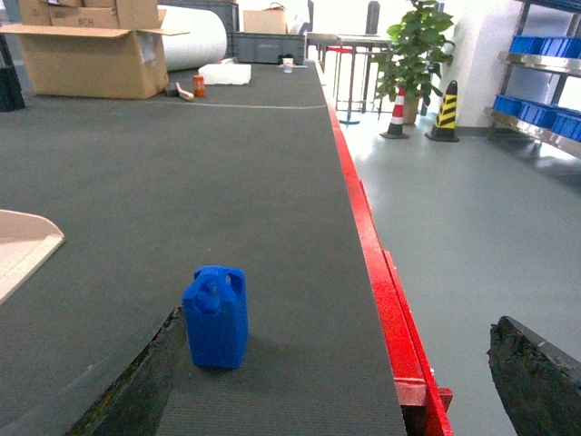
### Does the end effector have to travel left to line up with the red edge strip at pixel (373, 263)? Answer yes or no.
No.

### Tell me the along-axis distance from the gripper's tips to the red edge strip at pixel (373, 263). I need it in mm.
334

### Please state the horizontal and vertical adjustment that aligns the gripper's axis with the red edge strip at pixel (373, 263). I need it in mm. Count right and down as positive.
92, 228

